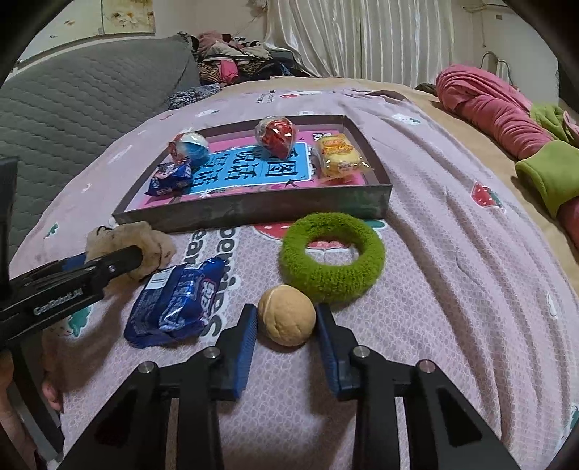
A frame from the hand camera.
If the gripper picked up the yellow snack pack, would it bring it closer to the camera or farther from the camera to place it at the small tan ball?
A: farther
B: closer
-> B
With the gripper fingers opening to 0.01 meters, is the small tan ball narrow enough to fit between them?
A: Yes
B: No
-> B
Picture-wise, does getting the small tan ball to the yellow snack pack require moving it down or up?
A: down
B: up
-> B
